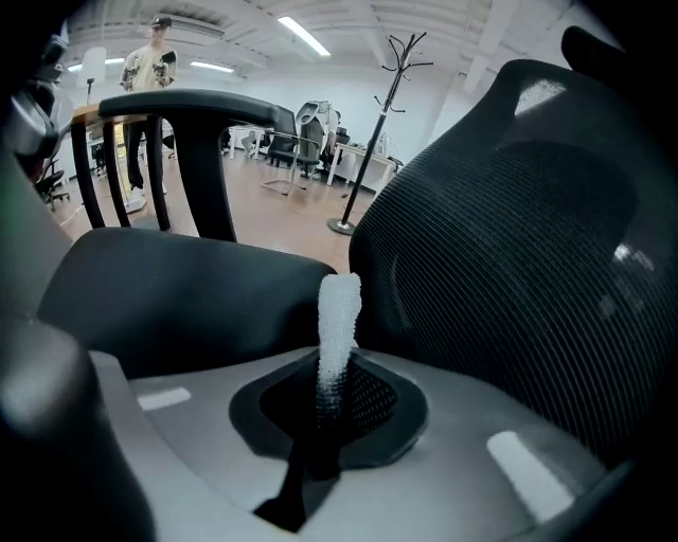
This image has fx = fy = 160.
> Please report the distance between the lens and pixel column 344, row 289. I need it in centimetres. Answer in a sentence.
Pixel column 344, row 289 sits about 10 cm away.
> pixel column 342, row 195 further than 200 cm from cam
Answer yes or no.
yes
> Give the depth of pixel column 241, row 240 relative to the camera. I need it in centimetres. Answer in a sentence.
It's 95 cm away.
> the depth at pixel column 396, row 313? I need it in centimetres. Answer in a sentence.
Its depth is about 15 cm.
> So how far is pixel column 396, row 313 from pixel column 344, row 289? I need it in centimetres. Tell me briefly.
Approximately 9 cm.
> Are the camera and pixel column 466, row 318 more than 5 cm apart? Answer yes or no.
yes
> How far back from the lens is pixel column 204, row 317? I need it in centimetres. Tell me briefly.
Approximately 12 cm.
> Work out how far pixel column 466, row 159 is from the camera's viewpoint. I need it in centimetres. Tell me briefly.
Around 11 cm.
